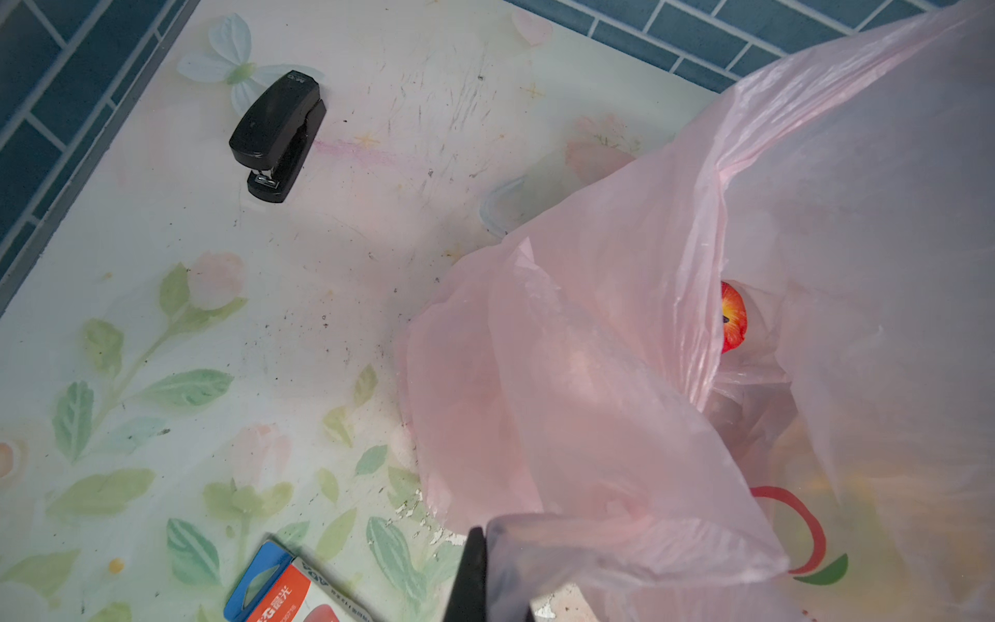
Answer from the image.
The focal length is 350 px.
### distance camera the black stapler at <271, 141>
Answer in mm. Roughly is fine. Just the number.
267

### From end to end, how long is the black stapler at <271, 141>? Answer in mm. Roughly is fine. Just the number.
103

